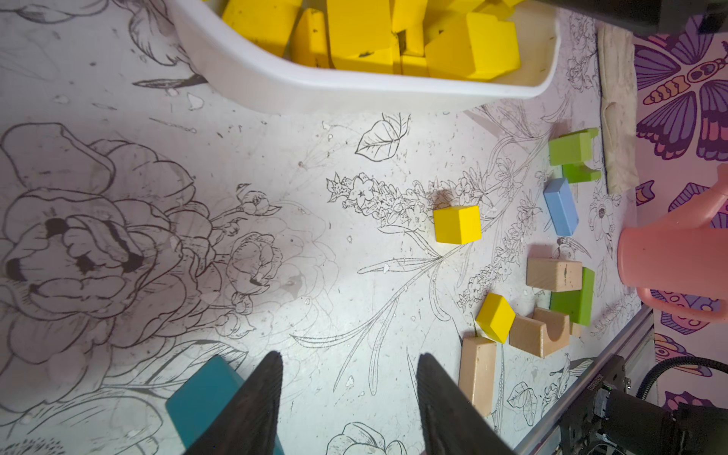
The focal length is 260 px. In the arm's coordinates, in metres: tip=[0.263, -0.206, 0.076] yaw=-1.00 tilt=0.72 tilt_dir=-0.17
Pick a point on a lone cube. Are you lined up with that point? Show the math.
Lone cube: at (457, 225)
Going straight down, the gripper lands at: (294, 317)
Gap right in the image ~ 0.116 m
Gap up in the image ~ 0.054 m
Image right, in the arm's axes = (cos(yaw), sin(yaw)) = (cos(-1.00), sin(-1.00)) = (0.540, -0.841)
Image up, in the arm's axes = (-sin(yaw), cos(yaw)) = (0.841, 0.540)
Move = gap right * image right + gap up * image up = 0.116 * (0.540, -0.841) + 0.054 * (0.841, 0.540) = (0.108, -0.068) m
Goal = tip + move = (0.263, -0.206) + (0.108, -0.068) = (0.371, -0.274) m
Distance to move = sqrt(0.108**2 + (-0.068)**2) = 0.128 m
Lined up (within 0.02 m)? 0.128 >= 0.02, so no
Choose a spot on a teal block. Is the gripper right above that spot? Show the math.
Teal block: at (201, 393)
Going straight down, the gripper lands at: (294, 317)
Gap right in the image ~ -0.048 m
Gap up in the image ~ -0.025 m
Image right, in the arm's axes = (cos(yaw), sin(yaw)) = (cos(-1.00), sin(-1.00)) = (0.540, -0.841)
Image up, in the arm's axes = (-sin(yaw), cos(yaw)) = (0.841, 0.540)
Move = gap right * image right + gap up * image up = -0.048 * (0.540, -0.841) + (-0.025) * (0.841, 0.540) = (-0.047, 0.027) m
Goal = tip + move = (0.263, -0.206) + (-0.047, 0.027) = (0.216, -0.179) m
Distance to move = sqrt((-0.047)**2 + 0.027**2) = 0.054 m
Lined up (within 0.02 m)? 0.054 >= 0.02, so no
